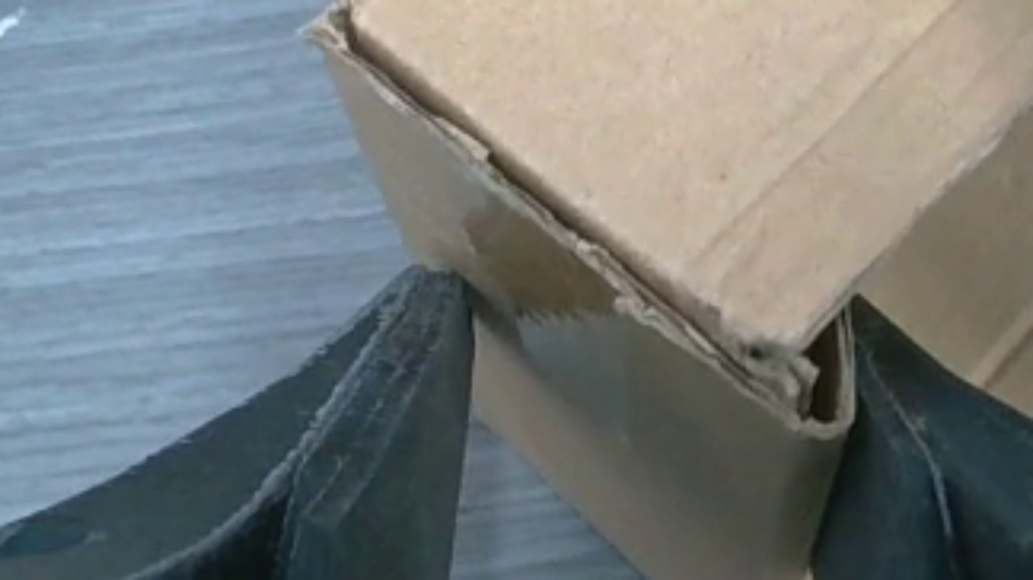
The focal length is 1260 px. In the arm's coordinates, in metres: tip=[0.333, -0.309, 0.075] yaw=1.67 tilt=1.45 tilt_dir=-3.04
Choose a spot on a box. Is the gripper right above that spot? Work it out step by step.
Box: pixel (703, 74)
Spot straight below the gripper: (631, 312)
Gap right in the image ≈ 0.006 m
Gap up in the image ≈ 0.001 m
Image right, in the arm's axes = (cos(yaw), sin(yaw)) = (cos(1.67), sin(1.67)) = (-0.099, 0.995)
Image up, in the arm's axes = (-sin(yaw), cos(yaw)) = (-0.995, -0.099)
Move = gap right × image right + gap up × image up = 0.006 × (-0.099, 0.995) + 0.001 × (-0.995, -0.099) = (-0.002, 0.006) m
Goal = tip + move = (0.333, -0.309) + (-0.002, 0.006) = (0.331, -0.303) m
Distance to move = √((-0.002)² + 0.006²) = 0.006 m
Lined up (within 0.02 m)? 0.006 < 0.02, so yes
